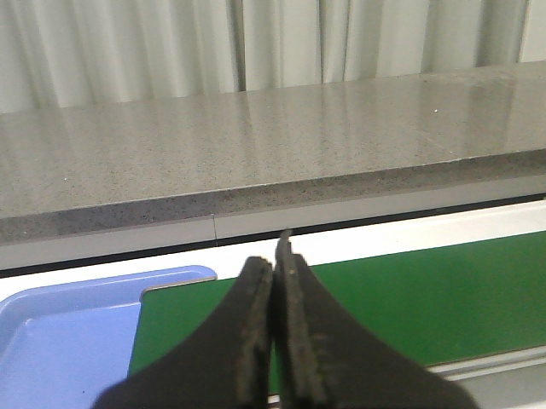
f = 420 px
From the lens, the light blue tray located at (60,332) is about 49.0 centimeters away.
The depth offset of the surface at (41,18) relative to the surface at (407,171) is 39.3 centimeters.
Behind the surface at (512,384), at a greater camera distance, sits the surface at (128,233), by 26.1 centimeters.
